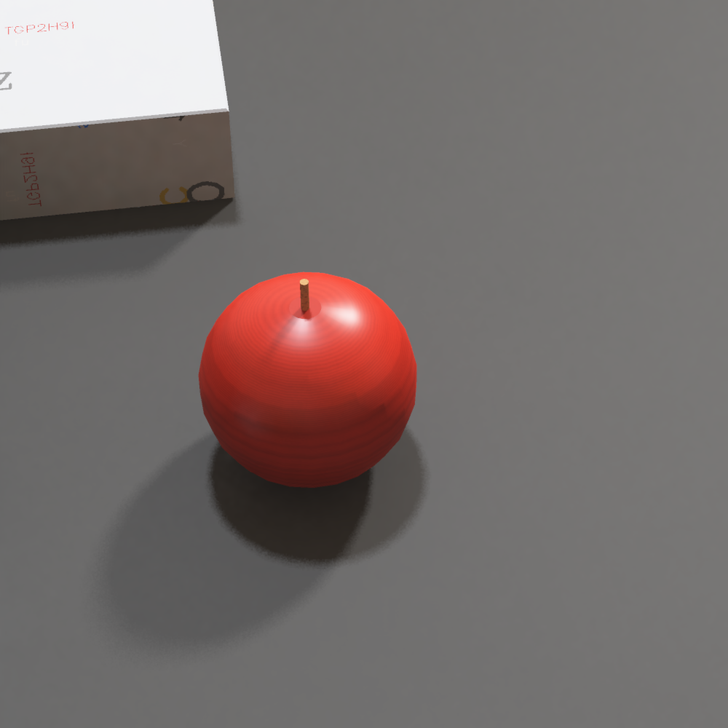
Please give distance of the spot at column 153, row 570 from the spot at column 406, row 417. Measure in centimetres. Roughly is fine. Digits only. 9
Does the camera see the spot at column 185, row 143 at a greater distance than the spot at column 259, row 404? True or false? true
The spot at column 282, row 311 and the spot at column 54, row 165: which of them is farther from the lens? spot at column 54, row 165
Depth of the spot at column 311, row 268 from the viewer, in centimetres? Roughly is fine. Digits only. 71
